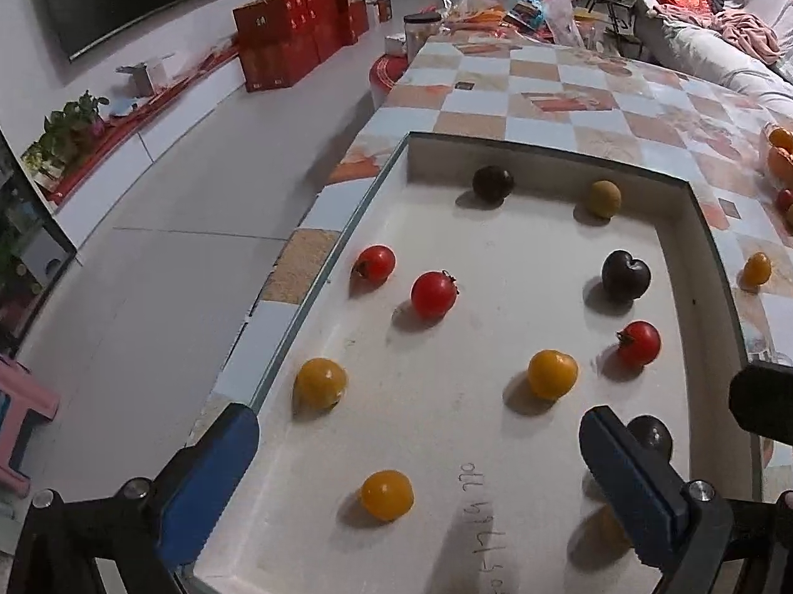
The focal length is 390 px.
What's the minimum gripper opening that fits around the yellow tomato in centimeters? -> 2.4
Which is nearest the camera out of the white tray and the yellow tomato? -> yellow tomato
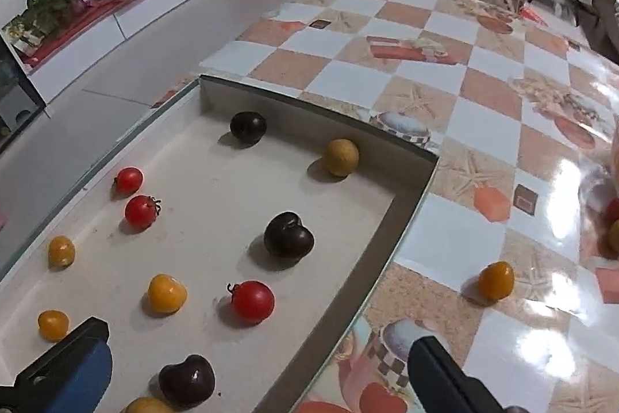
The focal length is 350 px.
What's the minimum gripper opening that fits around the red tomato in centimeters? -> 2.4
